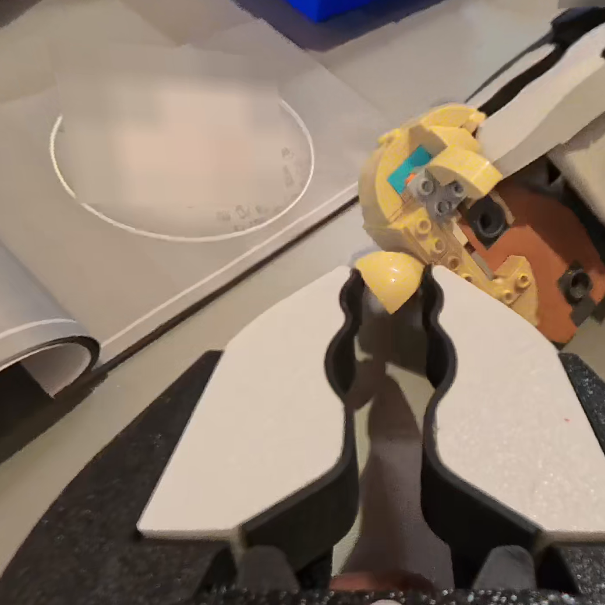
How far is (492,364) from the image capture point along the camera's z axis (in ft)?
0.278

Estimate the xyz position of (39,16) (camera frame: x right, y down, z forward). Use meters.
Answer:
(-0.124, -0.143, 0.267)

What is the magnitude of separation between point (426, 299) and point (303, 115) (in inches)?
6.50

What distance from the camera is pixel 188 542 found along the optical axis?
6.5 cm

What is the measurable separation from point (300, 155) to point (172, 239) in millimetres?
75

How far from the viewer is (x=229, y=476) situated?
7.2cm

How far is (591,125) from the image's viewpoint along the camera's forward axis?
0.453ft

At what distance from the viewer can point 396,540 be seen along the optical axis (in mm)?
149

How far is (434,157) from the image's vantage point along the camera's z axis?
0.146 meters

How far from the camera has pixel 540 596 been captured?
4.7cm

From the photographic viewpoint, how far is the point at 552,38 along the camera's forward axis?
187mm

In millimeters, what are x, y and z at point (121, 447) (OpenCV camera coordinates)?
(-26, 23, 80)

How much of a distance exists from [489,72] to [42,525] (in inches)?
12.70

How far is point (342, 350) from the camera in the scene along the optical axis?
9.9cm

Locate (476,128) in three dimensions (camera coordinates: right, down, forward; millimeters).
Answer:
(59, -58, 147)
